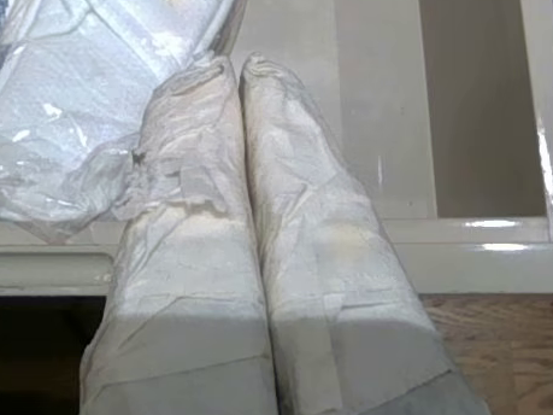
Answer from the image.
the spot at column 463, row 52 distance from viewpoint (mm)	428
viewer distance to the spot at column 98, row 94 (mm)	368
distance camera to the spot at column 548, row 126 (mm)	344
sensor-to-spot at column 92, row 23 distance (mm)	388
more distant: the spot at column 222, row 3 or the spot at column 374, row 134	spot at column 374, row 134
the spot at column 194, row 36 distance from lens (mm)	403
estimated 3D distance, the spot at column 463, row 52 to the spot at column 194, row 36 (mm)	145
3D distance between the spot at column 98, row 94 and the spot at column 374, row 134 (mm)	188
